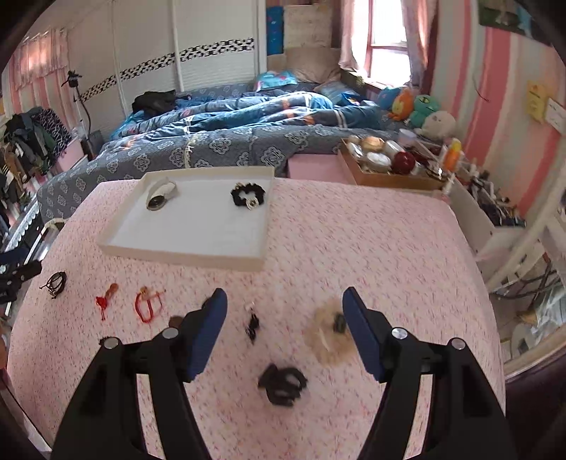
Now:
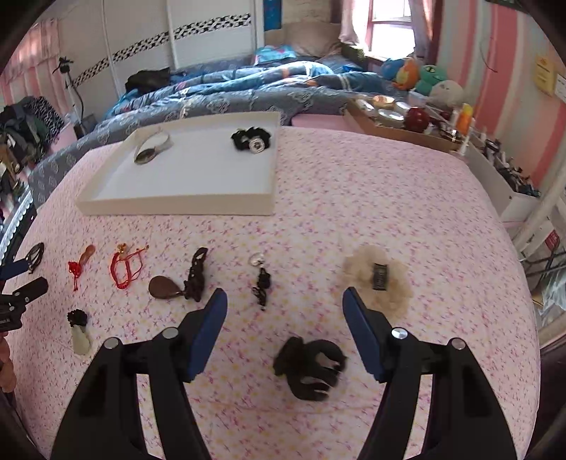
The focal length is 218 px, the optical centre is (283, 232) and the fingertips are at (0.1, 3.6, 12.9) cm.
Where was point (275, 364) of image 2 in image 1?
[259, 381]
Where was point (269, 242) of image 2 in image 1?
[259, 293]
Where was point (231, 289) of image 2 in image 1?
[230, 328]
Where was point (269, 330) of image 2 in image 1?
[256, 358]
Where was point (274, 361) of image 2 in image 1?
[259, 379]
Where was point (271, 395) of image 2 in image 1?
[255, 401]
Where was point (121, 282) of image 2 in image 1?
[145, 318]
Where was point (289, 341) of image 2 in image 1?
[270, 366]
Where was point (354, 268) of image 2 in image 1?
[321, 316]
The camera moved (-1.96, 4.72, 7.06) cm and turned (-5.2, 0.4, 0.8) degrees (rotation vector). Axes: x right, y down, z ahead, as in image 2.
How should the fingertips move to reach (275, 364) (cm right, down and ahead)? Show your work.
Match in image 1: (259, 381)
Lens distortion: too large to triangulate
Depth by eye: about 14.7 cm
Right of the camera: about -0.6 cm
Down from the camera: about 10.3 cm
Offset = (right, down, depth) - fingertips = (-0.6, 10.3, 14.7) - (0.1, 3.6, 12.9) = (-0.7, 6.7, 1.8) cm
Would the fingertips close on that exact spot? no
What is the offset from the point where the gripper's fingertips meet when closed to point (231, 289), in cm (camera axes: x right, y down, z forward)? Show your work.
Match in image 1: (230, 328)
Lens distortion: too large to triangulate
Depth by eye: about 19.2 cm
Right of the camera: about -4.8 cm
Down from the camera: about 5.3 cm
Offset = (right, down, depth) - fingertips = (-4.8, 5.3, 19.2) - (0.1, 3.6, 12.9) = (-4.9, 1.7, 6.3) cm
Would the fingertips close on that exact spot? no
